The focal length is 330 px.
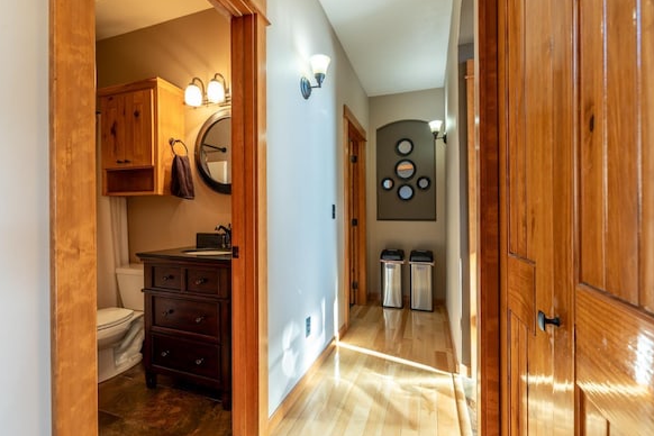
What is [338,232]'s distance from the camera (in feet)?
9.85

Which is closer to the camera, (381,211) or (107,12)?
(107,12)

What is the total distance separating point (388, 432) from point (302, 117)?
1856 mm

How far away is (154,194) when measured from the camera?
2.53 m

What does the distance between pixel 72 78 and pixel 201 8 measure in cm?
210

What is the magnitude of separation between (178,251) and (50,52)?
1.67 m

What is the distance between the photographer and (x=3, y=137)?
0.64m

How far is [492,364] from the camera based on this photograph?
1138mm

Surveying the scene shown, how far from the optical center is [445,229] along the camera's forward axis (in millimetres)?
3942

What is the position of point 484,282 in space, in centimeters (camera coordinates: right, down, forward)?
(56, 23, 116)

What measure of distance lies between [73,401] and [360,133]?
353 centimetres

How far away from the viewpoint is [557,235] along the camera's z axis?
2.20 ft

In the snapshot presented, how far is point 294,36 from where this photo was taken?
6.64 feet

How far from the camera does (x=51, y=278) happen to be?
2.33 ft

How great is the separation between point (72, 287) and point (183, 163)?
75.2 inches

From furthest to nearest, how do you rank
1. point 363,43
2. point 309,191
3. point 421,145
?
point 421,145 → point 363,43 → point 309,191

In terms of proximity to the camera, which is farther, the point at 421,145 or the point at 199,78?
the point at 421,145

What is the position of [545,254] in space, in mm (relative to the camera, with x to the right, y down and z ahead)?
(490, 82, 740)

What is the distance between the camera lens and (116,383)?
2125mm

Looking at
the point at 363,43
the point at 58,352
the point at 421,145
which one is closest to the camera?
the point at 58,352

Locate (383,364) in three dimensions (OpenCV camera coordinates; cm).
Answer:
(42, 108, 241)

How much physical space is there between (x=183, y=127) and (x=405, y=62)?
7.47 feet

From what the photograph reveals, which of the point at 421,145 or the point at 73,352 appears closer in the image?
the point at 73,352
